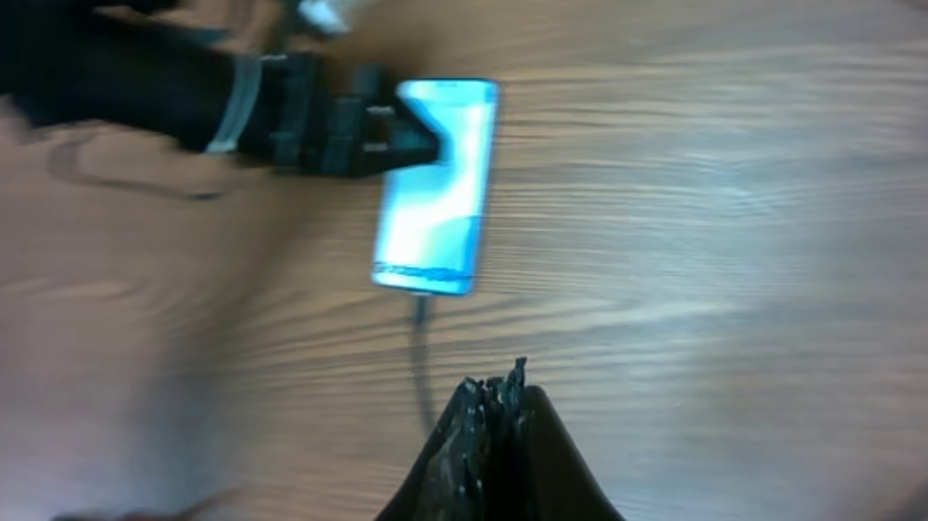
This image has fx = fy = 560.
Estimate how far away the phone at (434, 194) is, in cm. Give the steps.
True span ≈ 15.5 cm
Endpoints: (421, 290), (451, 80)
Apparent span = √((451 - 421)² + (290 - 80)²) = 212 px
Depth = focal length · true span / apparent span = 560 · 15.5 / 212 = 40.9 cm
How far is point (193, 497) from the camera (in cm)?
44.5
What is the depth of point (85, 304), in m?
0.513
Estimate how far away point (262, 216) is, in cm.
46.5
